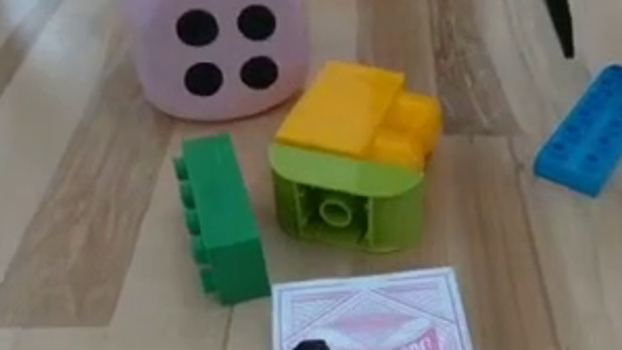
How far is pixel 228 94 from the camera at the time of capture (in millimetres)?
340

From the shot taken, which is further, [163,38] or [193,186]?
[163,38]

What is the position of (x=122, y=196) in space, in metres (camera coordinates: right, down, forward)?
(-0.080, 0.011, 0.314)

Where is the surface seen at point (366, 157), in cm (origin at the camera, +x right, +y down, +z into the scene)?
(2.3, -0.7, 27.9)

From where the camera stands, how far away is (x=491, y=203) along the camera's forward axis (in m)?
0.295

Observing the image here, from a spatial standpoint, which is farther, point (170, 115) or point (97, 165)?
point (170, 115)

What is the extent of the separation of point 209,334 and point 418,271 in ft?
0.259

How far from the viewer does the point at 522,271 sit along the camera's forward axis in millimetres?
263

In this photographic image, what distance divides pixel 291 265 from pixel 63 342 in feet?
0.280

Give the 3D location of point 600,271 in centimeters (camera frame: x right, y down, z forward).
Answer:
(11.7, 3.9, 25.9)

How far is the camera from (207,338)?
9.88 inches

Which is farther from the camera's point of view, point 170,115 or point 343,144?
point 170,115

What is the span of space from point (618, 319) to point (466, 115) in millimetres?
141

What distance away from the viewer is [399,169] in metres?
0.269

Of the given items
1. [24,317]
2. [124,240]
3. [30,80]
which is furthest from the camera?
[30,80]

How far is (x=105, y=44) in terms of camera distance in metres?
0.414

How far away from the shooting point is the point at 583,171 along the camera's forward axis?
294 millimetres

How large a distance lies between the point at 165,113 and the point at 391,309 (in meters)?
0.178

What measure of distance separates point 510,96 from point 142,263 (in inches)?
7.97

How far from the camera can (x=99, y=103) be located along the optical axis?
369 mm

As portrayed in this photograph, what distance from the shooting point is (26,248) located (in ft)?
0.962

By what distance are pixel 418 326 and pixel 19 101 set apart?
24.9 centimetres

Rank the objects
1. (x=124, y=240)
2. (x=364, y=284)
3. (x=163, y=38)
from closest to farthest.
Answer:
(x=364, y=284) → (x=124, y=240) → (x=163, y=38)
